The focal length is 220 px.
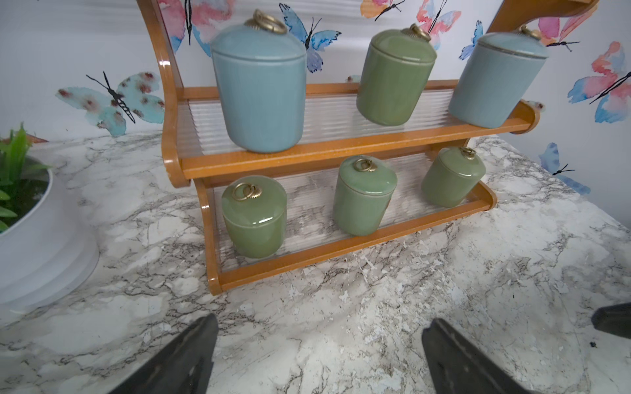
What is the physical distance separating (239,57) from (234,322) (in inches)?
10.09

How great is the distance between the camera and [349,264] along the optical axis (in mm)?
327

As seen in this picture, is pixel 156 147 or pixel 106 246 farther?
pixel 156 147

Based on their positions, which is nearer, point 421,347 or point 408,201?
point 421,347

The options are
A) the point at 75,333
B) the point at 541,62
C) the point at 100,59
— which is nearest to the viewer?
the point at 75,333

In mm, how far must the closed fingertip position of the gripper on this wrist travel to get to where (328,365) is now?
196

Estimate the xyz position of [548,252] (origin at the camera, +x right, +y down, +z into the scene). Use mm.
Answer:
(406, 85, 389)

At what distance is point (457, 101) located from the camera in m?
0.31

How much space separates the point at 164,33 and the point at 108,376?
31.5 centimetres

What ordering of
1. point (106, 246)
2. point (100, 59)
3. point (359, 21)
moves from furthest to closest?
point (359, 21) > point (100, 59) > point (106, 246)

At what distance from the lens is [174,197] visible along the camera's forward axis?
35.7cm

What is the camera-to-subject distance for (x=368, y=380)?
24.4 cm

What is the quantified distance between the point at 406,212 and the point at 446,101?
0.18 m

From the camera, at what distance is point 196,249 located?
31.0 centimetres

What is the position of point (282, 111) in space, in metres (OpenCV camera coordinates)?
(-0.030, -0.069, 0.183)

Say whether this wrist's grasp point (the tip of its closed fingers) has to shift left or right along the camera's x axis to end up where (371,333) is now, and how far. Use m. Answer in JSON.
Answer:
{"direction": "right", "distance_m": 0.065}

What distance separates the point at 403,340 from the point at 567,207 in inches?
19.40

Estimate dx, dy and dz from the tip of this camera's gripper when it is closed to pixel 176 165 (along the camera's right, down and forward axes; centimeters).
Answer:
(-11.3, -7.6, 8.1)

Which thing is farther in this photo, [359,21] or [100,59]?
[359,21]

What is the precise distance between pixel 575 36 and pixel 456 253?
1.948 ft

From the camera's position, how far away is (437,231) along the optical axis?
1.264 feet

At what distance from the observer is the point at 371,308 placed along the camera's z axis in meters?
0.29

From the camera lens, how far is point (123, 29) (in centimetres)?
34.0

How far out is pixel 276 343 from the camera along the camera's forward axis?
0.25m

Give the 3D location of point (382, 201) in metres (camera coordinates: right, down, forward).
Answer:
(0.083, 0.001, 0.287)

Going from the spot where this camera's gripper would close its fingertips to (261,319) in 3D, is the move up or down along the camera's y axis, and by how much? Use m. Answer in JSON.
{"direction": "down", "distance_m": 0.085}

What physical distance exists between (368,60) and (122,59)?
40.1 centimetres
